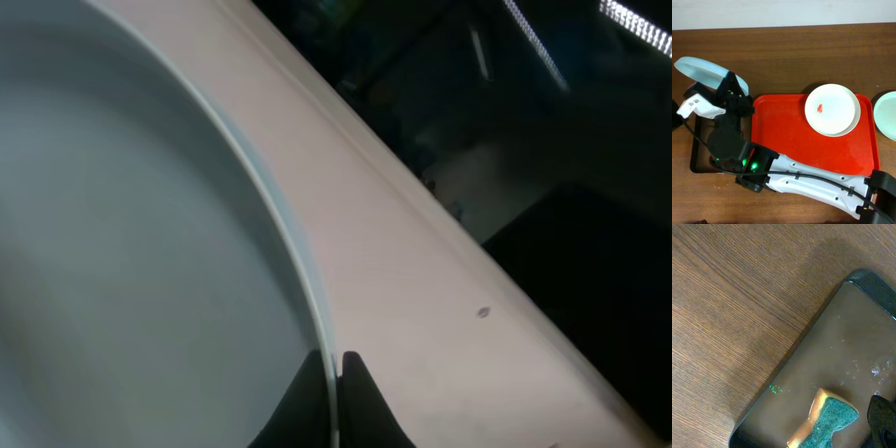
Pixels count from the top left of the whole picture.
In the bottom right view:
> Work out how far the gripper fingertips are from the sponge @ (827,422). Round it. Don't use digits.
Seven inches
